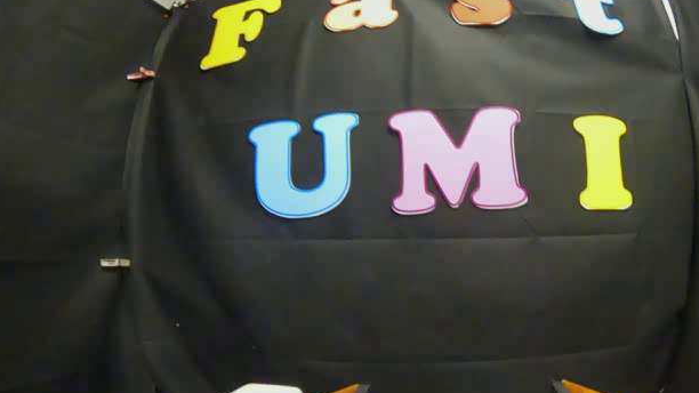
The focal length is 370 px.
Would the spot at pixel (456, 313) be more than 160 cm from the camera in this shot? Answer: no
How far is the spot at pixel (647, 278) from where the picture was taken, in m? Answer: It's roughly 0.740 m from the lens.
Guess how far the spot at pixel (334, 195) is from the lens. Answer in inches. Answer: Depth: 37.9 in.
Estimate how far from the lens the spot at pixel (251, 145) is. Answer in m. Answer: I'd estimate 1.048 m.
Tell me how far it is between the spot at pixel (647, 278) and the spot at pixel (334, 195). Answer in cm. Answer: I get 90.6 cm.
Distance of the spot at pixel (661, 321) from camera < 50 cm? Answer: no
